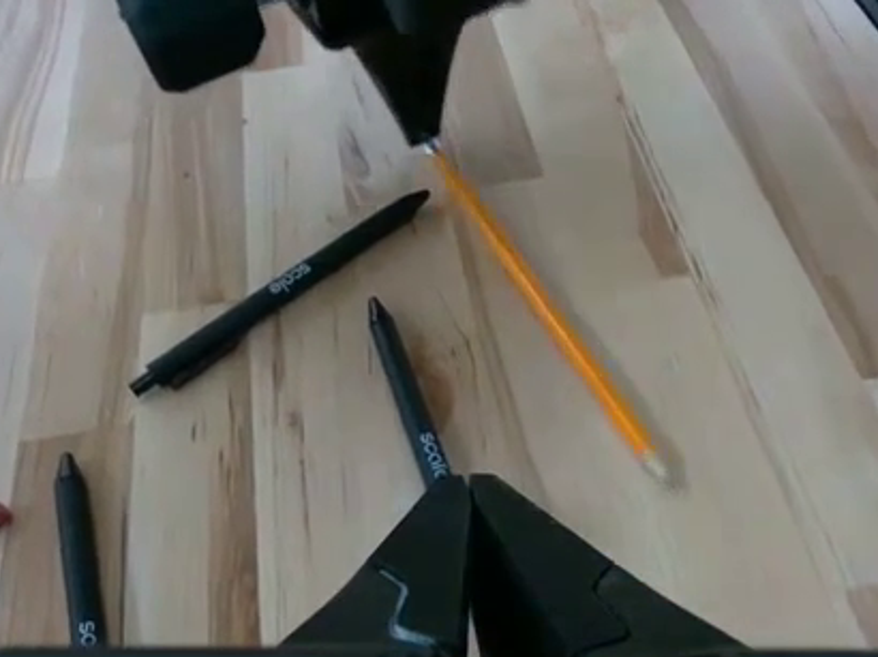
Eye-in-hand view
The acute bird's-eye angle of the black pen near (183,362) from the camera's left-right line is 42°.
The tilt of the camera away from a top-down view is 34°.
